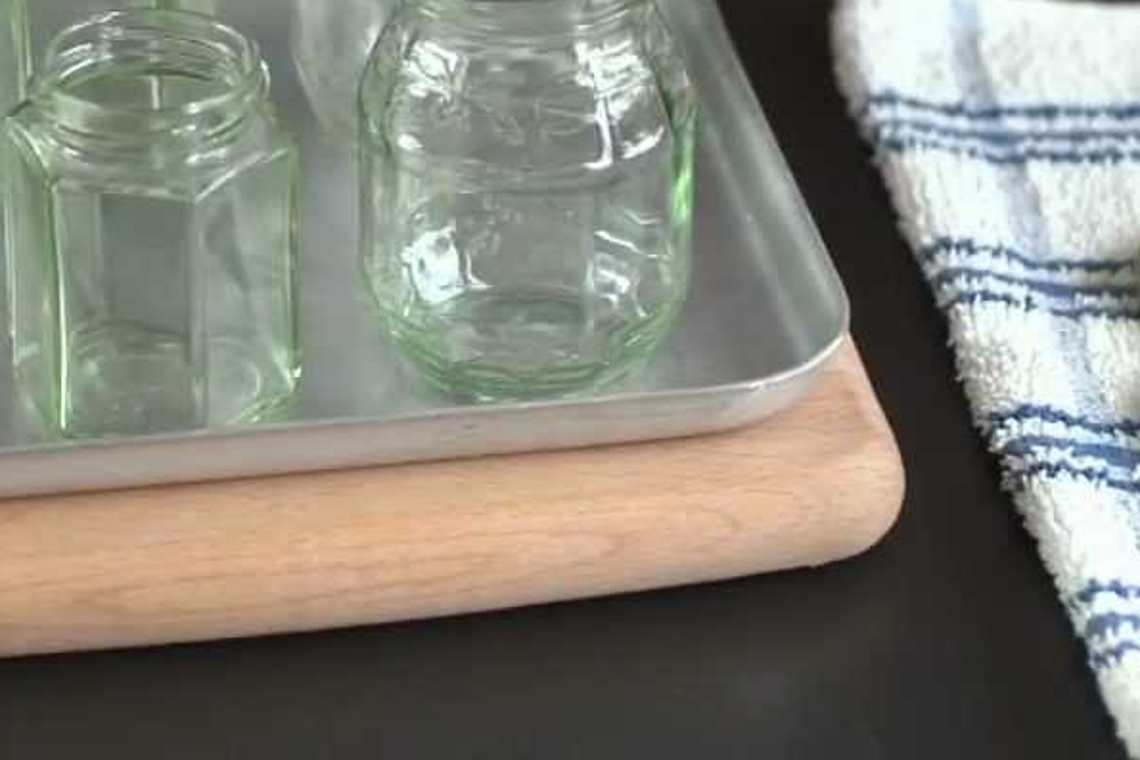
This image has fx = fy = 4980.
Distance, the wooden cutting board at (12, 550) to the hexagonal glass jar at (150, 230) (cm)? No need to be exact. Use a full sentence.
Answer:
distance from the wooden cutting board at (12, 550) to the hexagonal glass jar at (150, 230) is roughly 9 centimetres
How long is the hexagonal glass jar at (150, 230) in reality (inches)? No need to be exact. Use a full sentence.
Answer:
Judging from the image, the hexagonal glass jar at (150, 230) is about 4 inches long.
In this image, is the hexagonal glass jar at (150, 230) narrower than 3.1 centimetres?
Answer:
No.
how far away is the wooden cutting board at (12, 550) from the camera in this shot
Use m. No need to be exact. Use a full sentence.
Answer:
The z-distance from the camera to the wooden cutting board at (12, 550) is 1.22 metres.
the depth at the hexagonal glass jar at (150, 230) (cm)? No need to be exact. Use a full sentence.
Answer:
The hexagonal glass jar at (150, 230) is at a depth of 126 centimetres.
